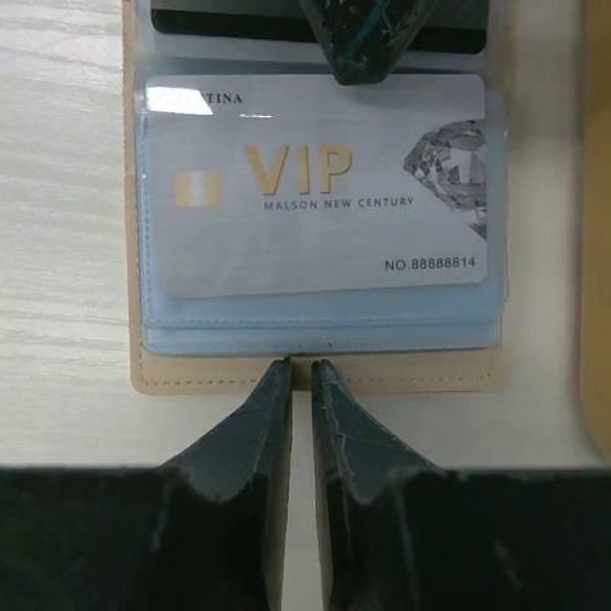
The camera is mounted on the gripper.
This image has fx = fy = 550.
From the tan card holder at (442, 369), how far is the silver VIP card at (315, 177) in centimeters?
Answer: Approximately 6.6 cm.
How broad is the silver VIP card at (315, 177) in centimeters?
Answer: Approximately 5.3 cm.
Actual length of the silver VIP card at (315, 177), please. Give it in centimeters.
Answer: Approximately 8.7 cm.
What's the range from the camera to the tan card holder at (442, 369) in centimeters?
Answer: Approximately 15.8 cm.
If I'm looking through this camera, how far away is the silver VIP card at (315, 177) in centimeters?
Answer: Approximately 13.8 cm.
